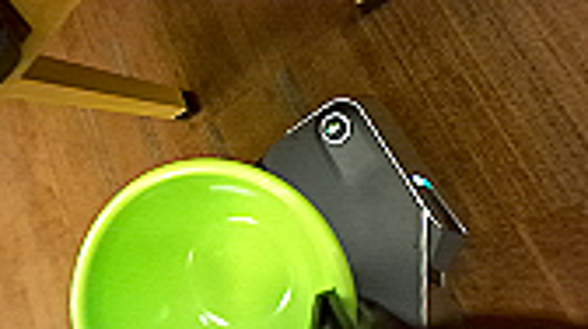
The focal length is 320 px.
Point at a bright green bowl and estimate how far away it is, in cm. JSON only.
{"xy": [211, 253], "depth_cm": 16.0}
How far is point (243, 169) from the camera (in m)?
0.140
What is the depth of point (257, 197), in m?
0.149
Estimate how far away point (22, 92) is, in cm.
68.7
